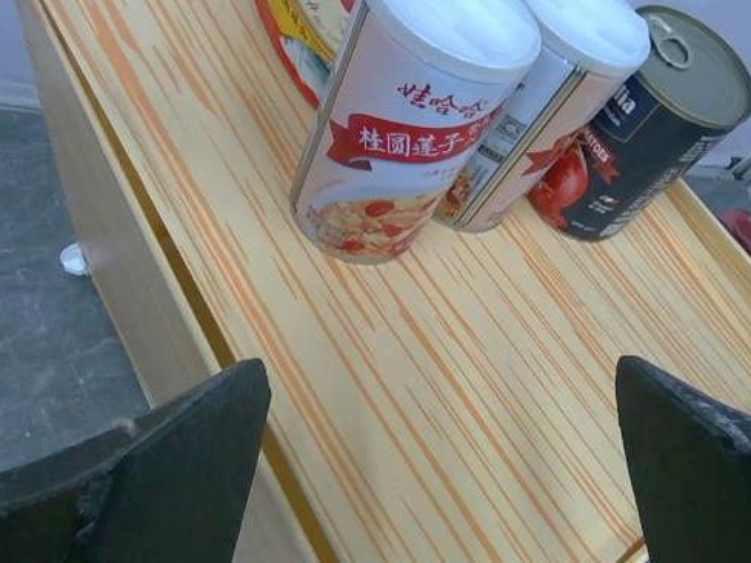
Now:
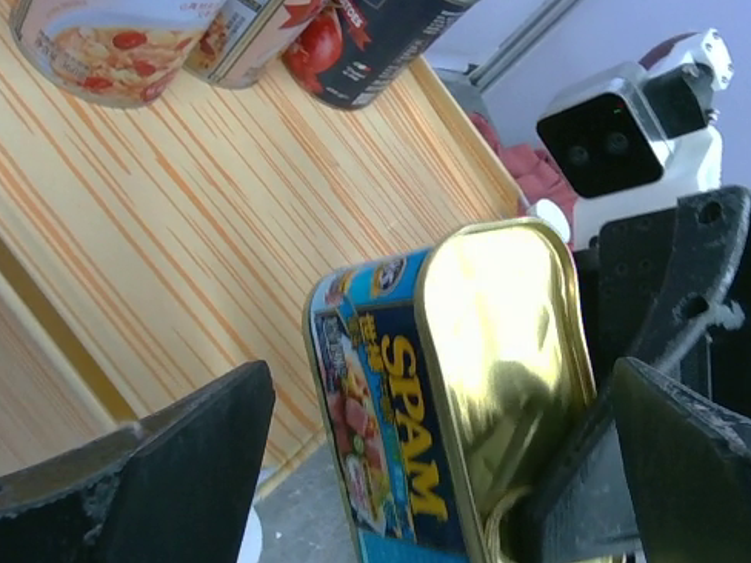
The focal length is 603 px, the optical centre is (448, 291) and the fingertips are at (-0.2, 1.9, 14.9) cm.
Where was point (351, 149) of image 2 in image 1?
[597, 284]
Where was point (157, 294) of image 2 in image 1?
[391, 460]
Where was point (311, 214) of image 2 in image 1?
[551, 361]
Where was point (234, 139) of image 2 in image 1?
[476, 285]
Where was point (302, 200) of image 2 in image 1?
[542, 346]
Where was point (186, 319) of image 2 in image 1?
[416, 487]
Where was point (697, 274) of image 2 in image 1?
out of view
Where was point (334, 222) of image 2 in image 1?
[576, 368]
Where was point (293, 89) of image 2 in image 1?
[537, 226]
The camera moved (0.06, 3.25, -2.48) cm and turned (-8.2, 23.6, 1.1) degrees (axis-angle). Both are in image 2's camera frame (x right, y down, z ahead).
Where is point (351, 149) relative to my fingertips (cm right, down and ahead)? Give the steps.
Match in image 1: (597, 284)
Lens distortion: small
Without the rotation = (597, 284) rotated by (8.2, -23.6, -1.1) degrees = (344, 196)
Shift in y = 196 - 149 = 47 px
Pixels from centre = 196 - 291 = -95 px
Depth = (focal length × move down - pixels from centre × move ahead) / shift = (603 × 3.25 - (-95) × (-2.48)) / 47 = (1959.75 - 235.6) / 47 = 1724.15 / 47 = 36.7 cm
Right of the camera = (x - centre x) × depth / focal length = (351 - 448) × 36.7 / 603 = -5.9 cm
Down from the camera = (y - centre y) × depth / focal length = (149 - 291) × 36.7 / 603 = -8.6 cm
From the fingertips = (right, down, depth) - fingertips = (-5.9, -8.6, 36.7) - (-0.2, 1.9, 14.9) = (-5.7, -10.5, 21.8) cm
Between the fingers? no
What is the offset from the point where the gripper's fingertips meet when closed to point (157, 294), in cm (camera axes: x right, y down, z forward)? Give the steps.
Match in image 1: (391, 460)
Lens distortion: small
Without the rotation = (391, 460) rotated by (8.2, -23.6, -1.1) degrees = (123, 389)
Shift in y = 389 - 294 = 95 px
Pixels from centre = 389 - 291 = 98 px
Depth = (focal length × move down - pixels from centre × move ahead) / shift = (603 × 3.25 - 98 × (-2.48)) / 95 = (1959.75 - (-243.04)) / 95 = 2202.79 / 95 = 23.2 cm
Right of the camera = (x - centre x) × depth / focal length = (157 - 448) × 23.2 / 603 = -11.2 cm
Down from the camera = (y - centre y) × depth / focal length = (294 - 291) × 23.2 / 603 = 0.1 cm
From the fingertips = (right, down, depth) - fingertips = (-11.2, 0.1, 23.2) - (-0.2, 1.9, 14.9) = (-11.0, -1.8, 8.3) cm
Between the fingers? no
